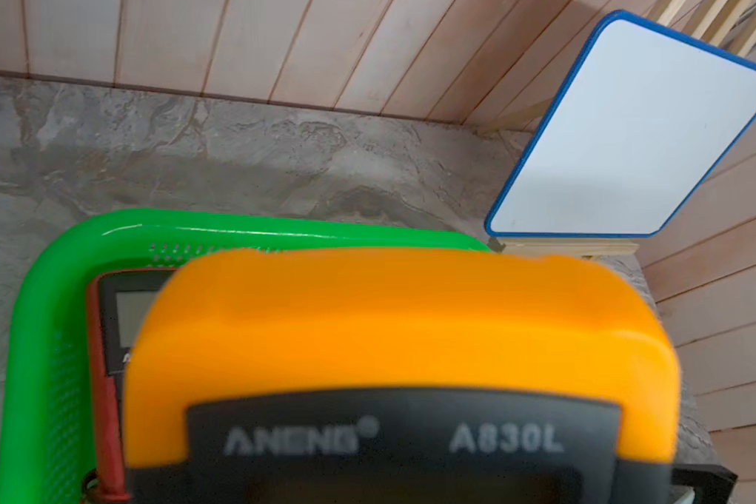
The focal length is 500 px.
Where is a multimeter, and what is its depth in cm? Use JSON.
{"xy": [401, 420], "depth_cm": 5.7}
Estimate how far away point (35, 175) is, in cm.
37.9
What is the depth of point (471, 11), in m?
0.505
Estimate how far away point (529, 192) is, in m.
0.463
